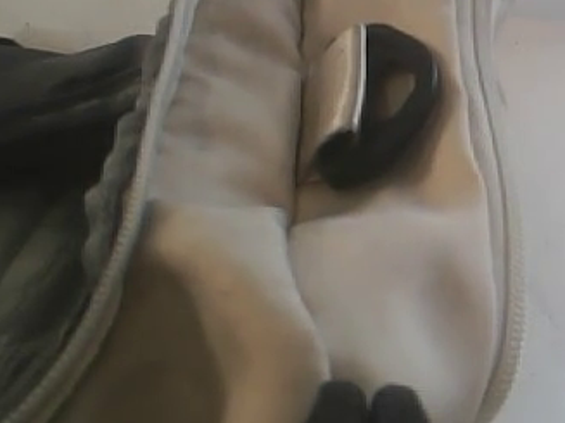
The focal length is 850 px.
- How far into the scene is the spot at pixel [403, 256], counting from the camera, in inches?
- Roughly 6.2 in
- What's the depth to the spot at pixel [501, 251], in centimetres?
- Roughly 16.8 cm
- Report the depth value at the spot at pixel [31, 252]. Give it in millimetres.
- Roughly 322 mm
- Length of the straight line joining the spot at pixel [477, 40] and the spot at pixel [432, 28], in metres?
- Roughly 0.011 m
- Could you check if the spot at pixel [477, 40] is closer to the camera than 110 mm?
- No
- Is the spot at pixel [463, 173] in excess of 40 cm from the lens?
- No
